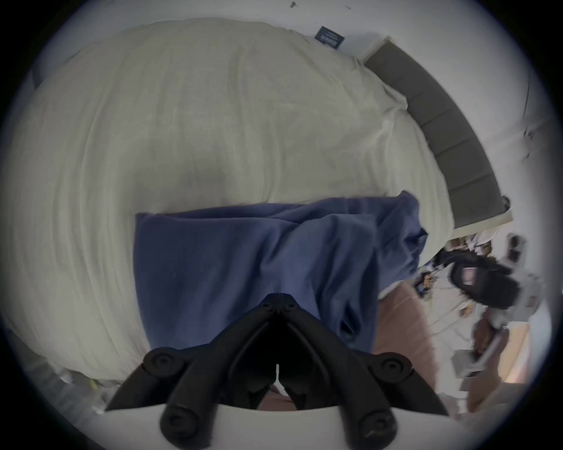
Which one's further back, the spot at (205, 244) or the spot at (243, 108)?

The spot at (243, 108).

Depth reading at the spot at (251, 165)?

Roughly 7.2 inches.

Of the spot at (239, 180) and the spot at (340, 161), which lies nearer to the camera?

The spot at (239, 180).

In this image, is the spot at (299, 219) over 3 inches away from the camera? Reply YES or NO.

YES.

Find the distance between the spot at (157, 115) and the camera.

Roughly 5.6 inches.

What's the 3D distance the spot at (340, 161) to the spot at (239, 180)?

Roughly 6.7 inches.

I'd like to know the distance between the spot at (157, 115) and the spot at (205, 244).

Roughly 7.1 inches.

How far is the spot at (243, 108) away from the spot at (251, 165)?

Roughly 3.9 inches.

